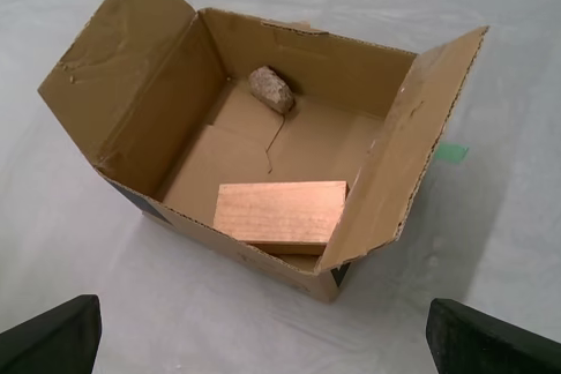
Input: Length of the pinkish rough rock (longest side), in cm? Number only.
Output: 6.0
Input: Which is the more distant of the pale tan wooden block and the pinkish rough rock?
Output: pinkish rough rock
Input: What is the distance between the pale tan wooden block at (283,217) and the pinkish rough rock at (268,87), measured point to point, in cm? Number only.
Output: 15.8
